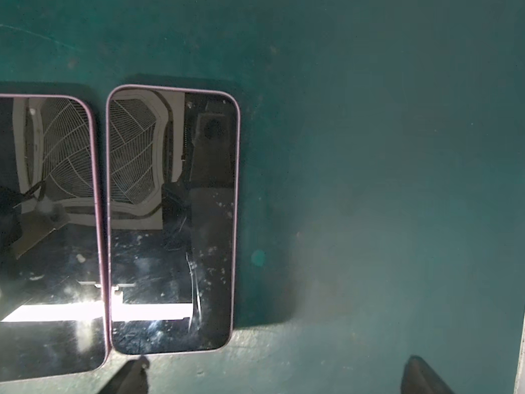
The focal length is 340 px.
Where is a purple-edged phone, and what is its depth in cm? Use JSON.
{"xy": [17, 161], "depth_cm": 17.7}
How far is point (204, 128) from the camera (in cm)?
19.3
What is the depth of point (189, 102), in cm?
18.9
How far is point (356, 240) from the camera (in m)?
0.227
